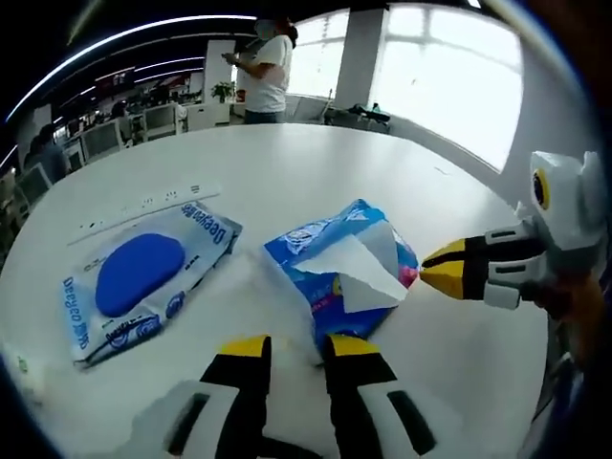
[request] Which is nearest the camera out of the spot at (x=185, y=116) and the spot at (x=396, y=80)?
A. the spot at (x=396, y=80) B. the spot at (x=185, y=116)
[reply] A
[request] 44 cm: is the spot at (x=438, y=159) farther than that from the camera?
A. No B. Yes
[reply] B
[request] How far off is the spot at (x=457, y=121) from whoever took this picture?
A. 35.2 cm B. 227.8 cm C. 122.3 cm D. 65.6 cm
[reply] C
